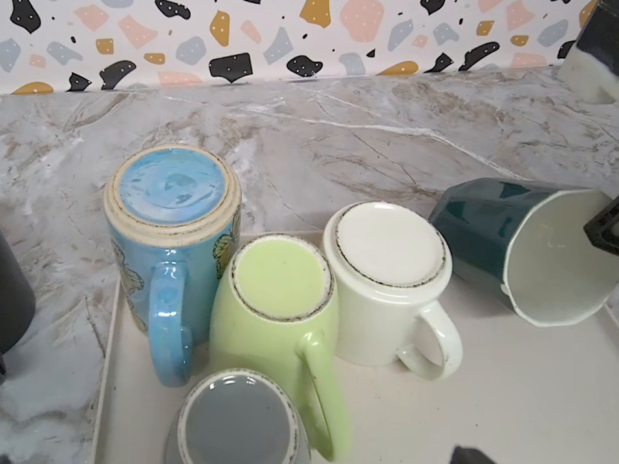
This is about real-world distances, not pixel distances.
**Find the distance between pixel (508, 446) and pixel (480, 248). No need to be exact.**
120 millimetres.

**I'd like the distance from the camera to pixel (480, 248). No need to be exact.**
323 millimetres.

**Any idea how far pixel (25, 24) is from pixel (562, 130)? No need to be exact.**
630 millimetres.

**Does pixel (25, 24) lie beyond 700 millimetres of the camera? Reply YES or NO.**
NO.

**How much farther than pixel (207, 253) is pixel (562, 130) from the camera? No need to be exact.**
316 millimetres.

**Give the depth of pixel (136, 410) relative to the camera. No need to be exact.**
273 millimetres.

